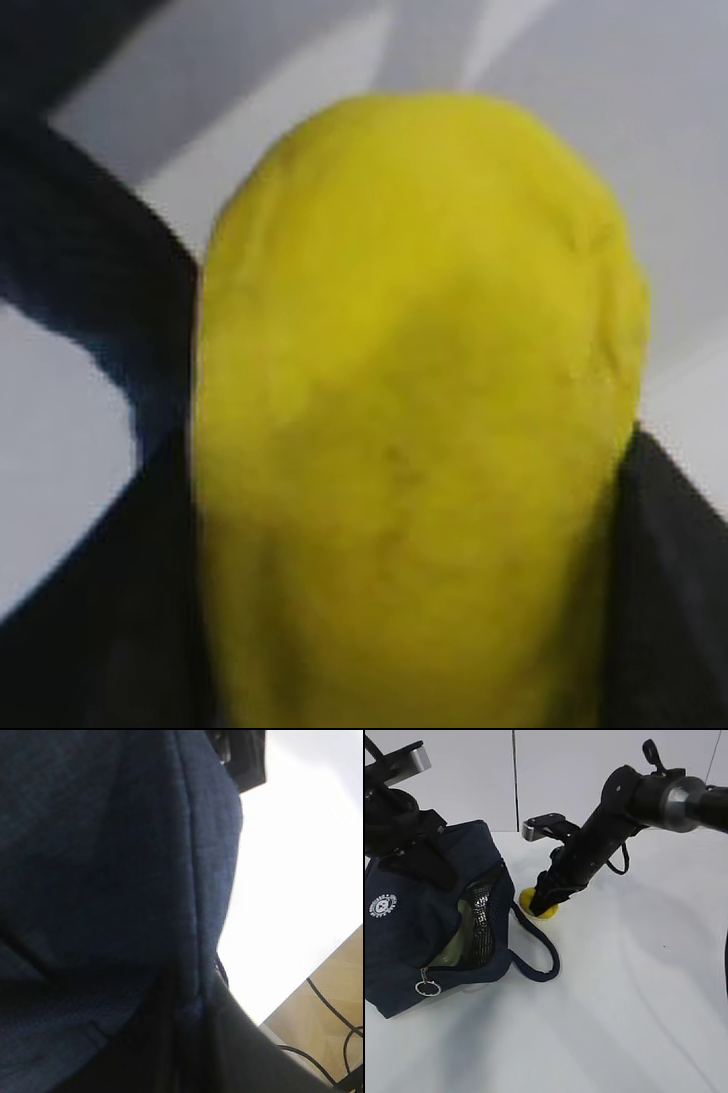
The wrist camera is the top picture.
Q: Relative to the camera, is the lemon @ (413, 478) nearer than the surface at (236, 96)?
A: yes
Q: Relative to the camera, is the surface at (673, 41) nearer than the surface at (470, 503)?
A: no
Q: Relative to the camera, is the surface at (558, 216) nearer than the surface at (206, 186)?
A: yes
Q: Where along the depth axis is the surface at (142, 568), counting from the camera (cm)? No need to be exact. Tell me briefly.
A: The camera sees the surface at (142, 568) at a depth of 9 cm.
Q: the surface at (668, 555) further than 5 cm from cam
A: yes
